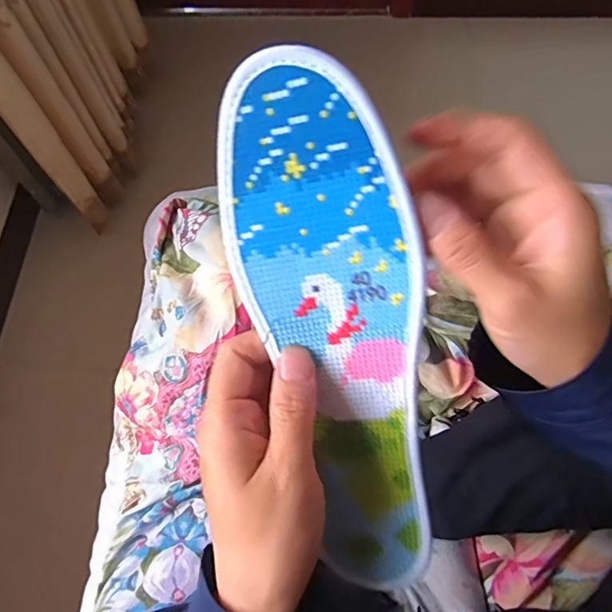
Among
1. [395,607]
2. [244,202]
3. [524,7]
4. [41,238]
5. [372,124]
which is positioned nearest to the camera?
[372,124]

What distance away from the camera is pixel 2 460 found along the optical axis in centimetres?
121.3

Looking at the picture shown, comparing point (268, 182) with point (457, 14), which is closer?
point (268, 182)

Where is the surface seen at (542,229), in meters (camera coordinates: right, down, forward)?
(0.092, -0.030, 0.191)

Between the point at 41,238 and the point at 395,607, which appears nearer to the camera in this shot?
the point at 395,607

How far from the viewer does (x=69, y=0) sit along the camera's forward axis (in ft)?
3.374

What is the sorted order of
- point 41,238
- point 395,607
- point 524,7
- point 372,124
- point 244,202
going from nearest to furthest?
point 372,124 → point 244,202 → point 395,607 → point 41,238 → point 524,7

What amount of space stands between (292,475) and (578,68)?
6.268ft

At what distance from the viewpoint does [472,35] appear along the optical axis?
1.546 metres

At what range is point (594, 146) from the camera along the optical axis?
1.830m

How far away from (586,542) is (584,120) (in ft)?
5.773

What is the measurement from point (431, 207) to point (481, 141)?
0.033 meters

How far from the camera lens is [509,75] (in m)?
1.657

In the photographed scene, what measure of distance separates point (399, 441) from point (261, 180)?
129 mm

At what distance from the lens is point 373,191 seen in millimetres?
193

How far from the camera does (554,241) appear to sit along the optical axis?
7.43 inches

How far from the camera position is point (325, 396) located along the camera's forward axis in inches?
8.96

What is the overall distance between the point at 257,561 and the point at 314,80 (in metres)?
0.183

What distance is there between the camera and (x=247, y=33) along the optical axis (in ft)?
5.445

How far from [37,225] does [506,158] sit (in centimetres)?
137.9

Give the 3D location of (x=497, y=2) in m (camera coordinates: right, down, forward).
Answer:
(0.568, -0.901, 1.461)

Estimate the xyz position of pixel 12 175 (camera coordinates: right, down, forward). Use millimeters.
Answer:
(-722, -321, 1209)

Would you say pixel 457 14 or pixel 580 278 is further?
pixel 457 14
